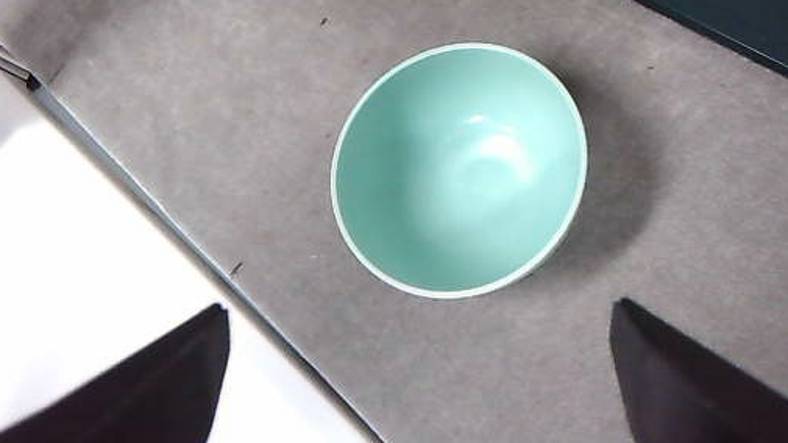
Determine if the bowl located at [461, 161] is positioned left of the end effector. No.
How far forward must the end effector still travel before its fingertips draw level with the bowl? 239 millimeters ahead.
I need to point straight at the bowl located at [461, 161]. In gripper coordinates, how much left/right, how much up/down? You'd move 21 millimeters to the right and 64 millimeters down.
